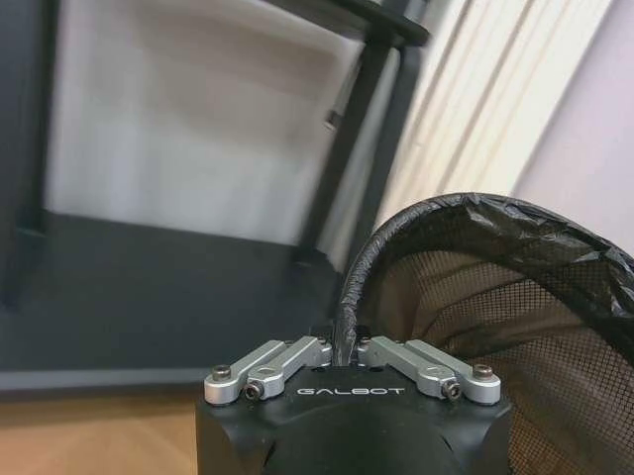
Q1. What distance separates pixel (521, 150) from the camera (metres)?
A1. 0.915

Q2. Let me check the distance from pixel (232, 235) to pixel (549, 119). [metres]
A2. 0.790

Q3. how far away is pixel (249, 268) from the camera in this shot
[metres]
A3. 0.809

